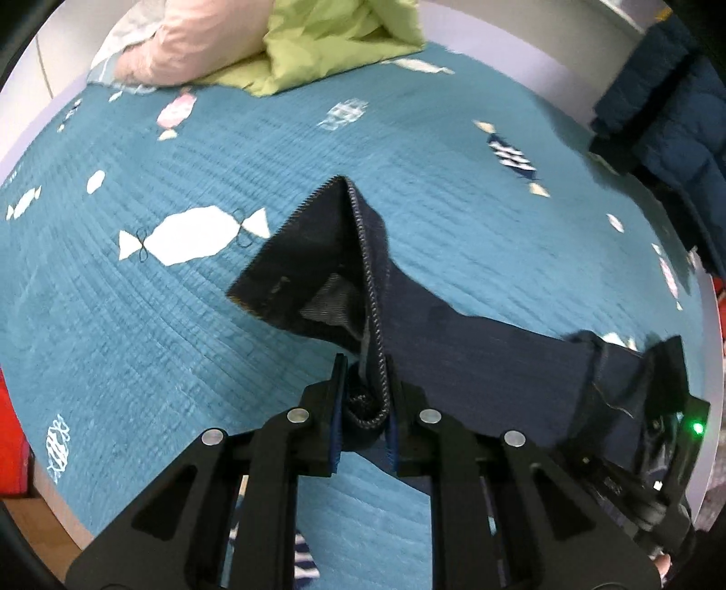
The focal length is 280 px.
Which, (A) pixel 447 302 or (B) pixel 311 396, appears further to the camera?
(A) pixel 447 302

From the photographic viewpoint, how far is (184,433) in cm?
16.6

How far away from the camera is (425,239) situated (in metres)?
0.264

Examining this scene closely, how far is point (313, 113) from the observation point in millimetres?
322

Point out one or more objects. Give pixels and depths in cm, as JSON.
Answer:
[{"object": "teal quilted bed", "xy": [409, 149], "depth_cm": 31.3}]

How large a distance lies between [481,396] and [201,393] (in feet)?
0.741

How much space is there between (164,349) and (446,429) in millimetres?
225

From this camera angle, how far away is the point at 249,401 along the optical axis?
0.610 ft

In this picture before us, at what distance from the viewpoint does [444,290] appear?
9.66 inches

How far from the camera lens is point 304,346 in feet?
0.685

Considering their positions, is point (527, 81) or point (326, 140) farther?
point (527, 81)

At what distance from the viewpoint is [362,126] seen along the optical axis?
321mm

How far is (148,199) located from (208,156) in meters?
0.090

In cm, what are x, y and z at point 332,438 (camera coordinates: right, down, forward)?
(-0.9, 4.2, 7.2)

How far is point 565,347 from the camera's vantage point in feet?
0.719

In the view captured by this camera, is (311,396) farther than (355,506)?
No

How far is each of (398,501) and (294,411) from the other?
0.163 metres

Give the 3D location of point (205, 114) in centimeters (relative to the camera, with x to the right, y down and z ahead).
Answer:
(-23.7, -26.9, 30.5)
